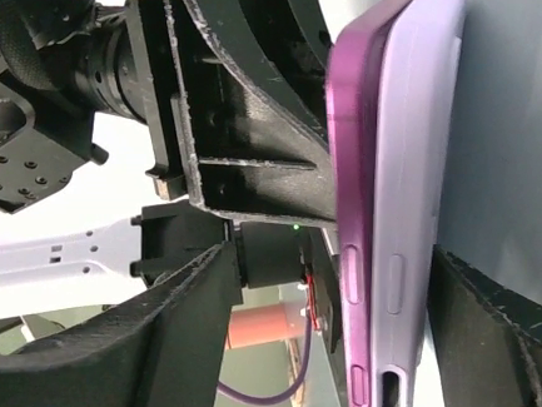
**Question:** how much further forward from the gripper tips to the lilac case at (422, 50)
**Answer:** 0.5 centimeters

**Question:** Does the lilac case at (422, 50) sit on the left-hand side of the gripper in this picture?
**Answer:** no

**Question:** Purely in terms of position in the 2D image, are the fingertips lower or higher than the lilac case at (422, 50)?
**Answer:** lower

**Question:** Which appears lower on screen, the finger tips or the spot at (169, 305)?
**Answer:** the spot at (169, 305)

